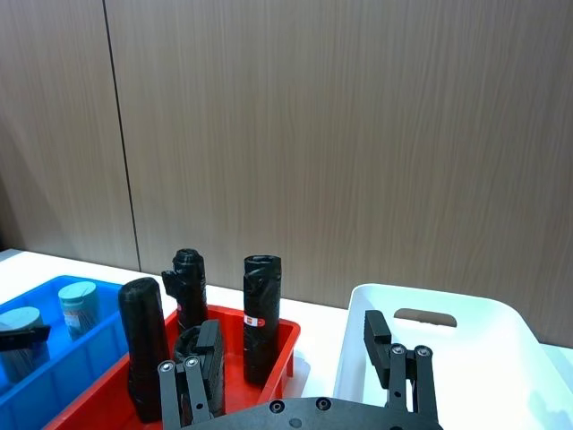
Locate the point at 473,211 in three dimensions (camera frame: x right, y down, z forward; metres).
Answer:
(0.274, -0.005, 0.510)

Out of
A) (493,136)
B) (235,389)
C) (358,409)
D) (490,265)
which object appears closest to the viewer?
(358,409)

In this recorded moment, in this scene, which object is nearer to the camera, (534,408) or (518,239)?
(534,408)

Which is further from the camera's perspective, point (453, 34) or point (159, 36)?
point (159, 36)

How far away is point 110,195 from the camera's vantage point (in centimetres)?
70.3

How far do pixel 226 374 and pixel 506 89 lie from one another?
522 mm

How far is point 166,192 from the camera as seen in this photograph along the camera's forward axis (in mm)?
663

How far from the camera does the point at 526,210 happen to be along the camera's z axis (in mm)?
486

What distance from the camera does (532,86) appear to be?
1.455 feet

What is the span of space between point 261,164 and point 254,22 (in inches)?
8.42

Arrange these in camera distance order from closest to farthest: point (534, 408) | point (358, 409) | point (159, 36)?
point (358, 409) < point (534, 408) < point (159, 36)

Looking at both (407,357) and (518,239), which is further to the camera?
(518,239)

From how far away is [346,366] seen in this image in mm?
389

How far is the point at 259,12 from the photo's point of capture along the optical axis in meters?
0.52

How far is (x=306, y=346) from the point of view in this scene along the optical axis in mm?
527

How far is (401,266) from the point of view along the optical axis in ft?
1.86

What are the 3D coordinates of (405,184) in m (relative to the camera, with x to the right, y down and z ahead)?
(0.181, -0.046, 0.528)

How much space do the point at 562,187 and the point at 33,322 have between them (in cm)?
69.8

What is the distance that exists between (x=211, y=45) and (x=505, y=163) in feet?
1.54

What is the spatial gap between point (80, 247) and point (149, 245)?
0.617 feet

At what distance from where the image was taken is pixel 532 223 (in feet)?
1.60

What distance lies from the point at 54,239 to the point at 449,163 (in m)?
0.82

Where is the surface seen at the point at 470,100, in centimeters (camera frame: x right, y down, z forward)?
(24.9, -15.4, 46.9)
